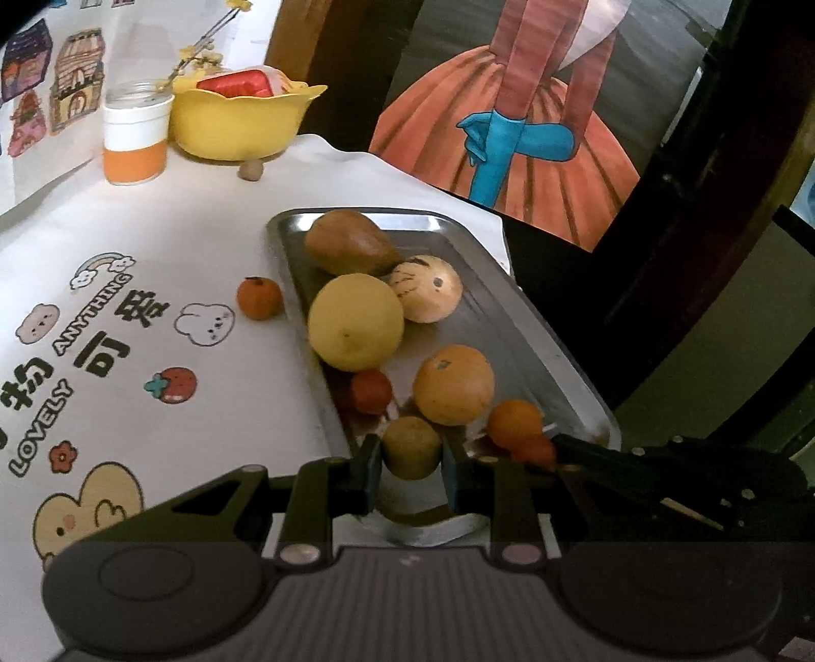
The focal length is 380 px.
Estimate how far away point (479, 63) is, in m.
0.57
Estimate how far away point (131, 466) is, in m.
0.14
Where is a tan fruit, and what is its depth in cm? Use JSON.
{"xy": [426, 287], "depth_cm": 25.0}
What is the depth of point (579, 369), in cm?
27.4
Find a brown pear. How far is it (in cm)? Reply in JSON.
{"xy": [347, 243], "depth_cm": 25.9}
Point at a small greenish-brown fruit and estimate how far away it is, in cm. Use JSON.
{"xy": [410, 445], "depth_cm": 14.0}
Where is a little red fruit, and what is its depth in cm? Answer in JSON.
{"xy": [371, 390], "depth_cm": 19.9}
